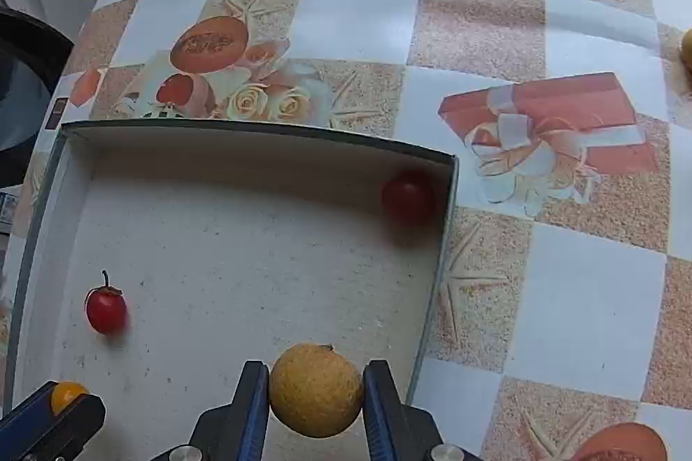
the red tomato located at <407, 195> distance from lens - 15.8 cm
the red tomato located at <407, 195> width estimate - 2.1 cm
